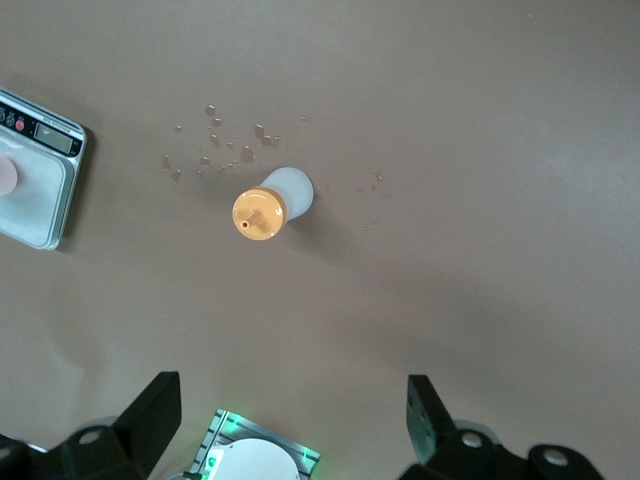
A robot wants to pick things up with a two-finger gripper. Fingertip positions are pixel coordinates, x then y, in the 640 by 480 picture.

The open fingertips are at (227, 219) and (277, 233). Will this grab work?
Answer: Yes

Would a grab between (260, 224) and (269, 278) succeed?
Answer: No

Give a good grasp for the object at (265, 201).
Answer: [[239, 191], [246, 243]]

